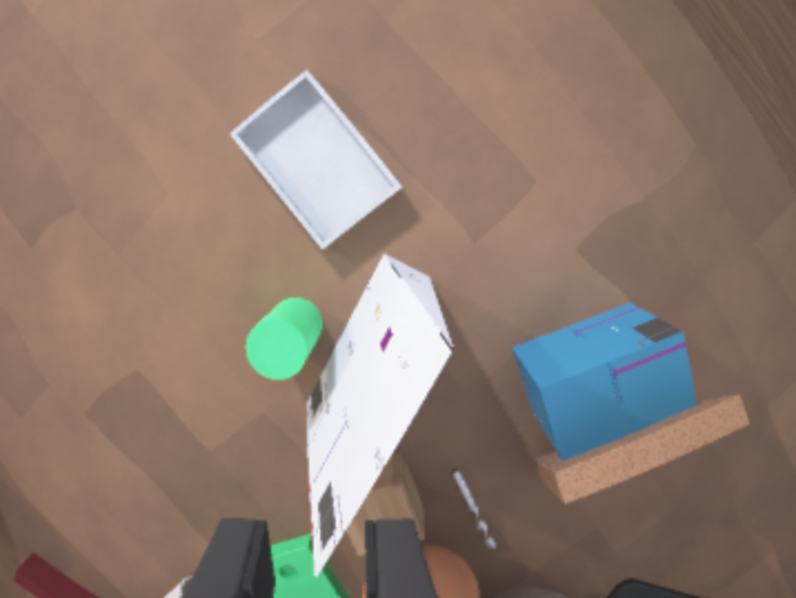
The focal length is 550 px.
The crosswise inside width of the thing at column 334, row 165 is 0.044 m.
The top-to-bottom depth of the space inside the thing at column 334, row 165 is 0.009 m.
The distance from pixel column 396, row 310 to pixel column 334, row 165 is 0.092 m.
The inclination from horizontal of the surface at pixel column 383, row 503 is 1°.
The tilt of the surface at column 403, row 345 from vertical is 11°.
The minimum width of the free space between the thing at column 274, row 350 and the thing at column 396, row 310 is 0.010 m.
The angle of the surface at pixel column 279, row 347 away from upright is 90°.
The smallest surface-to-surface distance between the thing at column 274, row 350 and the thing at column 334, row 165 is 0.029 m.
